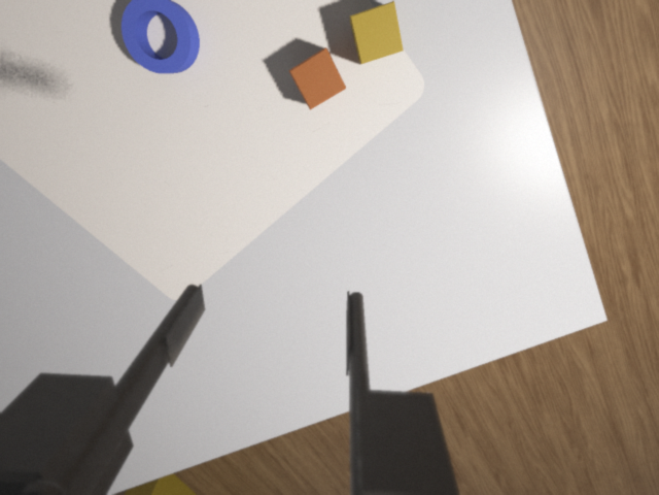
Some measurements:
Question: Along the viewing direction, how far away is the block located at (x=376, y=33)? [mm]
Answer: 260 mm

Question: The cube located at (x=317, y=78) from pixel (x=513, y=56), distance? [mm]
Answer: 155 mm

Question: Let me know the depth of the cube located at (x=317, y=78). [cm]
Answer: 27.4 cm

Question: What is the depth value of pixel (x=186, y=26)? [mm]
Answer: 274 mm

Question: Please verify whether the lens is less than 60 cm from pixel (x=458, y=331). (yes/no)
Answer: Yes

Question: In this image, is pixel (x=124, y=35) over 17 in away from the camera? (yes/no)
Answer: No

